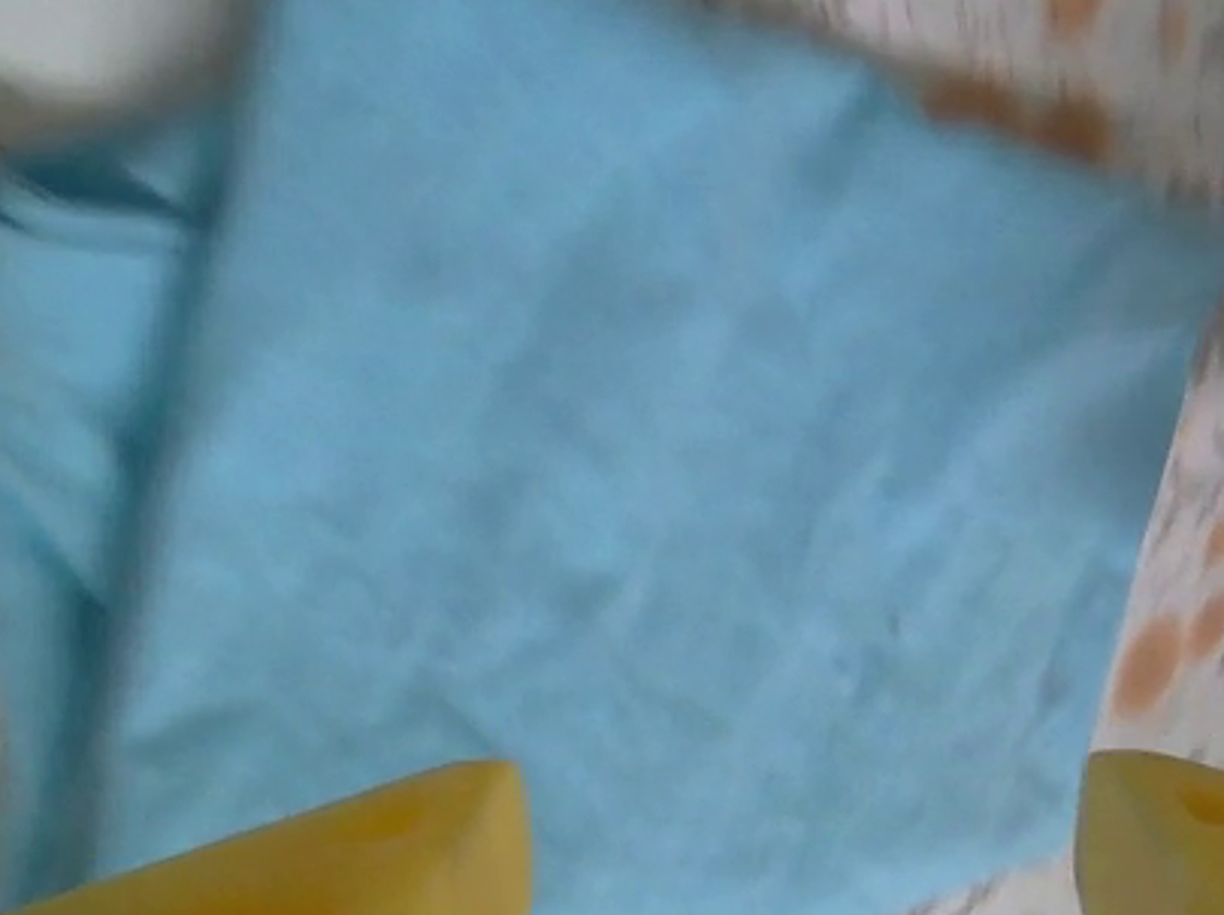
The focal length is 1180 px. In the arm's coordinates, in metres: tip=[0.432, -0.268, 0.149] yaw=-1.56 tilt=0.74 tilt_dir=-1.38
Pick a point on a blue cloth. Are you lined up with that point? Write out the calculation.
Blue cloth: pixel (563, 388)
Spot straight below the gripper: (294, 432)
Error right in the image ~ 0.047 m
Error up in the image ~ -0.005 m, after correcting for the viewing angle (in raw pixels, the point is above the landing spot)
Image right, in the arm's axes = (cos(yaw), sin(yaw)) = (cos(-1.56), sin(-1.56)) = (0.011, -1.000)
Image up, in the arm's axes = (-sin(yaw), cos(yaw)) = (1.000, 0.011)
Move = error right * image right + error up * image up = 0.047 * (0.011, -1.000) + (-0.005) * (1.000, 0.011) = (-0.004, -0.047) m
Goal = tip + move = (0.432, -0.268) + (-0.004, -0.047) = (0.428, -0.315) m
Length of the move = sqrt((-0.004)**2 + (-0.047)**2) = 0.047 m
Lined up (within 0.02 m)? 0.047 >= 0.02, so no
